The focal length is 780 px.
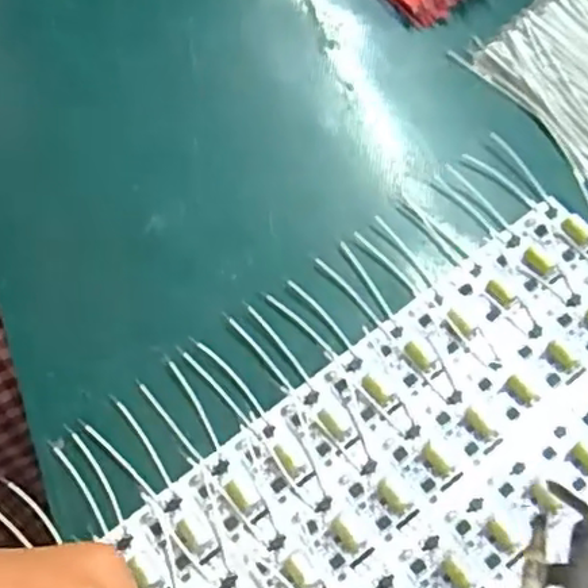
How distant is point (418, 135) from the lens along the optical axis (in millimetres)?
363

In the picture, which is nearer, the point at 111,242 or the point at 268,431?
the point at 268,431

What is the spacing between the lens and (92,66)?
378 millimetres

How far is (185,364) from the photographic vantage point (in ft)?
1.035

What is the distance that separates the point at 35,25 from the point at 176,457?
0.764 ft

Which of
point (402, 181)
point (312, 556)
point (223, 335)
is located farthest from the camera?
point (402, 181)

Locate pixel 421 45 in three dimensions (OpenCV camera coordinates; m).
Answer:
(0.062, -0.122, 0.386)

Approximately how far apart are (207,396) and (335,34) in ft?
0.630

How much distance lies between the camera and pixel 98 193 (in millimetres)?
353

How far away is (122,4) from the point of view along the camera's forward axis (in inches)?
15.46

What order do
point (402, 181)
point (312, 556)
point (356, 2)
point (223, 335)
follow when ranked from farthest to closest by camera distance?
point (356, 2)
point (402, 181)
point (223, 335)
point (312, 556)

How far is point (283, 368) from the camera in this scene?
0.317 m

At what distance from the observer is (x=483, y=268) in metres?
0.336

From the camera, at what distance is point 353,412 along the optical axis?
1.017ft

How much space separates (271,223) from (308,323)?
0.162ft

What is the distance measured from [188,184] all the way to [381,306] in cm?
10.3

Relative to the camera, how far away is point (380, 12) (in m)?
0.389

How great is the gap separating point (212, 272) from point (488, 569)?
0.160 meters

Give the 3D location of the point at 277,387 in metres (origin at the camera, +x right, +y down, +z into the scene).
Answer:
(-0.007, 0.038, 0.313)

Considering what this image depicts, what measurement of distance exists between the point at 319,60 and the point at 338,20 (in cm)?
2.5

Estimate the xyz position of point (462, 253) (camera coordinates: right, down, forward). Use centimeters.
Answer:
(7.2, -1.7, 33.9)

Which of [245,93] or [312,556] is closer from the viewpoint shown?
[312,556]

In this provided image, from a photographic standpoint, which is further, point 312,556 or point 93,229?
point 93,229
